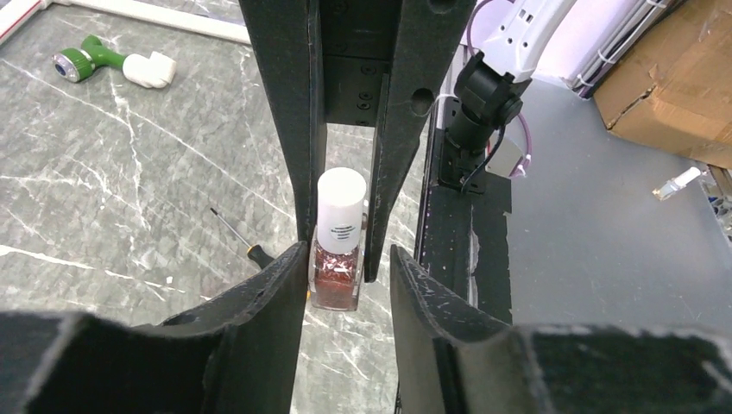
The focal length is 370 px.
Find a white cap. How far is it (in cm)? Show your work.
Location: (342, 183)
Edge pixels: (318, 210), (363, 211)
Apparent span = √((363 − 318)² + (211 − 210)²) = 45 px
Real span ≈ 1.4 cm
Distance = focal length × real span ÷ apparent span = 370 × 1.4 ÷ 45 = 11.5 cm
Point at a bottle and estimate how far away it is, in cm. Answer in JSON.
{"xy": [337, 258], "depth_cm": 13.7}
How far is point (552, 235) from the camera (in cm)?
52.1
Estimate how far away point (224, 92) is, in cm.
55.2
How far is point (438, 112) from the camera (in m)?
0.612
